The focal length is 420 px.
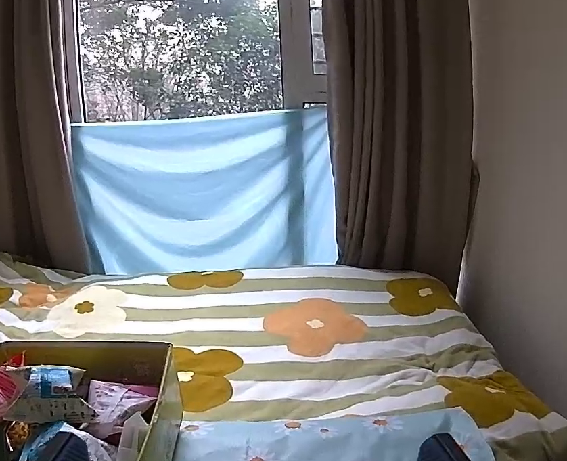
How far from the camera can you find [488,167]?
1.170 m

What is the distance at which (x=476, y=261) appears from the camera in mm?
1246

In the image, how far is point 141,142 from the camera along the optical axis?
4.654ft

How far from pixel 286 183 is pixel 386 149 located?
14.73 inches

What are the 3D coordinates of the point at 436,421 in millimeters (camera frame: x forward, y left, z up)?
(480, -208, -240)

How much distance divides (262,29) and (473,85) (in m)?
0.791

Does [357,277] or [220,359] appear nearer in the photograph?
[220,359]

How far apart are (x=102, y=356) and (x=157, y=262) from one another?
3.509ft

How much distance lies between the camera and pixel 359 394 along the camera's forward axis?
764mm

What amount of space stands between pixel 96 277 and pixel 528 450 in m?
1.321

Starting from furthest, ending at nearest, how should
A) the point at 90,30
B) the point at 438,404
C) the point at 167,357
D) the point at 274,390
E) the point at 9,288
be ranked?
the point at 90,30, the point at 9,288, the point at 274,390, the point at 438,404, the point at 167,357

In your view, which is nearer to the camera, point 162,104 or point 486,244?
point 486,244

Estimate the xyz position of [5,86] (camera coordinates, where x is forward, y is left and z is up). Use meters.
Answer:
(1.235, 0.994, 0.599)

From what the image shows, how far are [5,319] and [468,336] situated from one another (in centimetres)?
124.1

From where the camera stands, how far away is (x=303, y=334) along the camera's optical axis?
0.967 meters

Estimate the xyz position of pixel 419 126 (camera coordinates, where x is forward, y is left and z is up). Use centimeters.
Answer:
(130.5, -44.8, 35.7)

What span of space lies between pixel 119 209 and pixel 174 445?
1177mm

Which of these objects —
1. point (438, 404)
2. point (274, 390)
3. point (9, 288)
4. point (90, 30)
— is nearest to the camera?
point (438, 404)

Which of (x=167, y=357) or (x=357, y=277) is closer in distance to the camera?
(x=167, y=357)

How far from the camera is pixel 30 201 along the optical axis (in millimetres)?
1364

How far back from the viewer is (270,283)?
1.201m

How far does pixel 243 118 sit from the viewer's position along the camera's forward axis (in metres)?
1.431

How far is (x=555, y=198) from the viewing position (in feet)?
2.688
